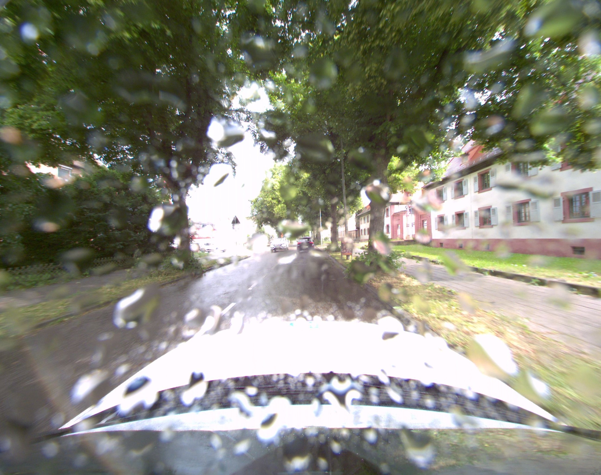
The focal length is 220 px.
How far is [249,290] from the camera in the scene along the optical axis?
6.89 meters

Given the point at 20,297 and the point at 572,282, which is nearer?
the point at 572,282

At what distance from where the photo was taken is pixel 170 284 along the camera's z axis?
27.9 feet

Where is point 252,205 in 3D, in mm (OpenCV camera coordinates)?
(-11309, -6555, 48277)

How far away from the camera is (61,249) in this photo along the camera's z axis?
1140 centimetres

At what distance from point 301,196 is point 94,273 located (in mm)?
32678

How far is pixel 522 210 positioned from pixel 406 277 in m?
15.6

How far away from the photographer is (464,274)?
24.5ft

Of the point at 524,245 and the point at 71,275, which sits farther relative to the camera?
the point at 524,245

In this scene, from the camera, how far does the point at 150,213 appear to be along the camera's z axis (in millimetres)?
16017

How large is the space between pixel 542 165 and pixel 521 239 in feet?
35.2

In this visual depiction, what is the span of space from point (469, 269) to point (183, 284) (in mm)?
11572

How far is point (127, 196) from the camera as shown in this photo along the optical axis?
16025mm

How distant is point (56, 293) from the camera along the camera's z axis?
6779mm

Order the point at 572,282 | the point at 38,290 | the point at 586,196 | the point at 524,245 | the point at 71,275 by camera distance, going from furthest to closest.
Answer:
the point at 524,245
the point at 586,196
the point at 71,275
the point at 38,290
the point at 572,282

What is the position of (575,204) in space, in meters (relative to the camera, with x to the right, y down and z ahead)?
(15.45, -1.77, 12.85)

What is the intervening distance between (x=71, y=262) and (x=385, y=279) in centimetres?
1489

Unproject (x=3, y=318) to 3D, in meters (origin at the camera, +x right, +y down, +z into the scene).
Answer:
(-6.05, 1.62, 4.51)

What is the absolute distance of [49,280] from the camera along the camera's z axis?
8.23 metres

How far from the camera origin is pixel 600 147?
5613 millimetres

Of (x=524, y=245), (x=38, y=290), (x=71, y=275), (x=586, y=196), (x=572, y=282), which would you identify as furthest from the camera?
(x=524, y=245)

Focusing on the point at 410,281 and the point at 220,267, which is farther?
the point at 220,267

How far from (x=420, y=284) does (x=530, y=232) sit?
1509cm
